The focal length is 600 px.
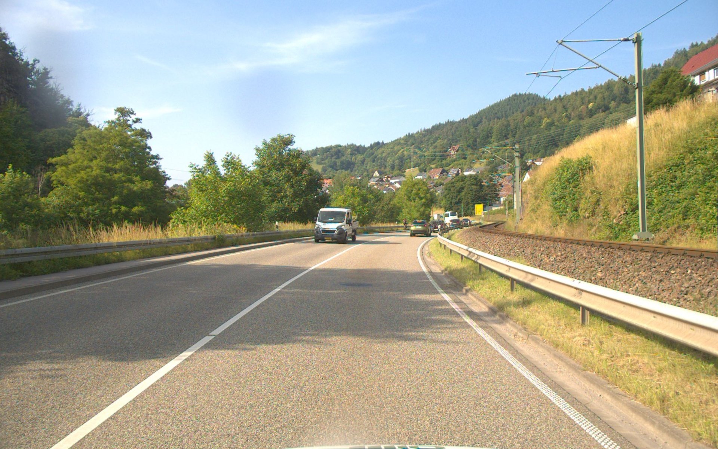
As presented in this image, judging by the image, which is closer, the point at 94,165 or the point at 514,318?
the point at 514,318

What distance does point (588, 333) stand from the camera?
24.3 feet

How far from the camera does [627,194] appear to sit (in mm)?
27902

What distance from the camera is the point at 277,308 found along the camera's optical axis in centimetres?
1051

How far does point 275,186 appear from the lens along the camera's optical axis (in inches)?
2128

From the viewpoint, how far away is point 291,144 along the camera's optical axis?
2230 inches

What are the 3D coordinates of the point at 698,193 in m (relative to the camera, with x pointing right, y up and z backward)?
(13.26, 1.04, -23.99)

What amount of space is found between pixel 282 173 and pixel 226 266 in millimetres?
36162

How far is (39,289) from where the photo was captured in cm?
1164

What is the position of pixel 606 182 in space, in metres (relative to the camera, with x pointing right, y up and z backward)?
(12.69, 1.91, -31.71)

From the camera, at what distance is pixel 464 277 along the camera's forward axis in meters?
15.8

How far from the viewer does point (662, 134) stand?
29.6m

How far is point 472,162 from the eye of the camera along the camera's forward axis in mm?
57983

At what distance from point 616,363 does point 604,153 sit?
103 ft

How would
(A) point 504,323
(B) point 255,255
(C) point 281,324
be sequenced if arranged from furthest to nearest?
(B) point 255,255 > (A) point 504,323 > (C) point 281,324

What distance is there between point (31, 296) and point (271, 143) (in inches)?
1877

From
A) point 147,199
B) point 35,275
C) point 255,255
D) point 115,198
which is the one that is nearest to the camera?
point 35,275

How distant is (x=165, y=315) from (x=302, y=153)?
47728 mm

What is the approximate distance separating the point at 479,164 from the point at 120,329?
172 feet

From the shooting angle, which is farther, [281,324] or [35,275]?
[35,275]

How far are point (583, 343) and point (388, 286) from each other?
25.5 feet

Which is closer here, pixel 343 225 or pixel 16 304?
pixel 16 304

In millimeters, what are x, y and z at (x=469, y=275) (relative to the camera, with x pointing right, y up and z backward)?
(2721, -1346, -15731)
